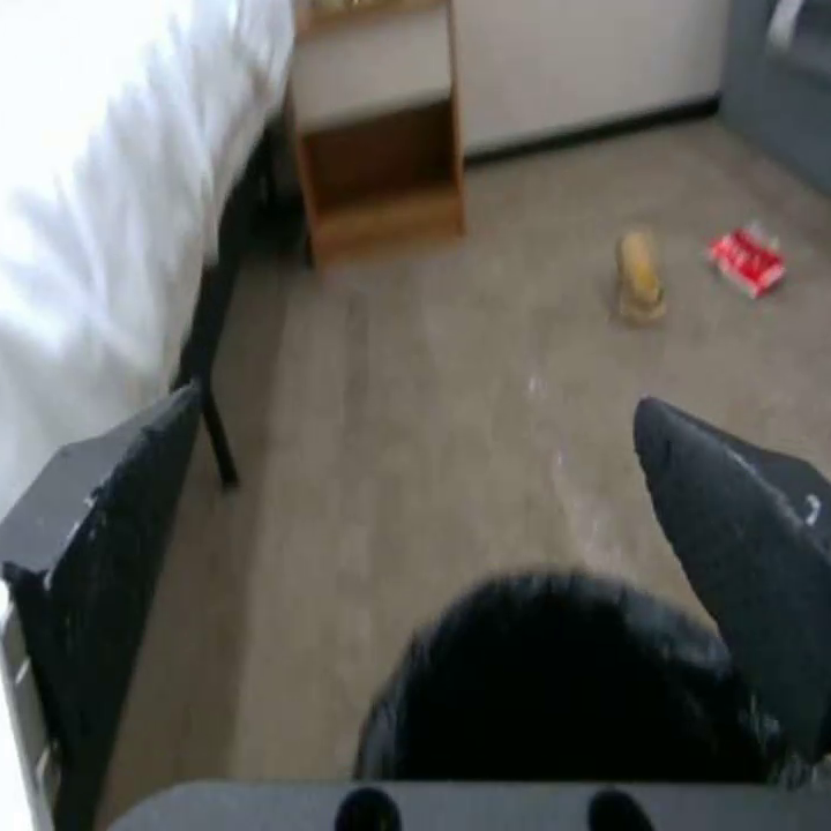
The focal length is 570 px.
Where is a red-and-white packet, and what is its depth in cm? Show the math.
Pixel: (746, 260)
Edges: (725, 235), (775, 285)
Size in the image = sqrt((775 - 725)^2 + (285 - 235)^2) = 71 px
Real size: about 14.7 cm
Depth = focal length * real size / size in the image = 570 * 14.7 / 71 = 118.0 cm
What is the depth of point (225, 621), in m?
0.800
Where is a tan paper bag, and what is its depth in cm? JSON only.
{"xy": [638, 278], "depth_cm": 107.8}
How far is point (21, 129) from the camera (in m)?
0.372
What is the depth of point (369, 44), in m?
1.245
